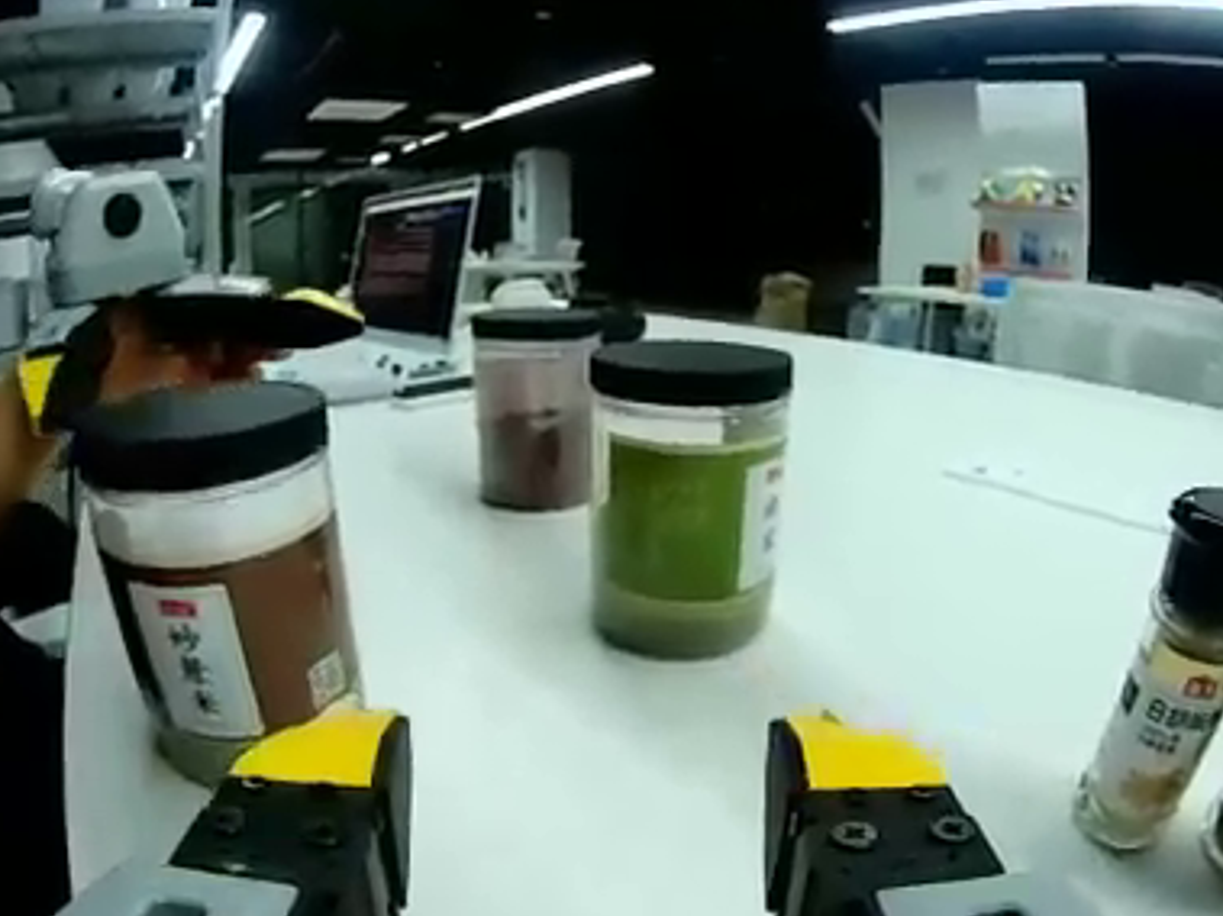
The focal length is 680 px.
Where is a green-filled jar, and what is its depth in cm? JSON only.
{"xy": [688, 414], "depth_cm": 24.2}
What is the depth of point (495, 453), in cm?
43.2
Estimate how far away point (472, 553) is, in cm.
36.7
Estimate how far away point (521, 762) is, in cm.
20.6
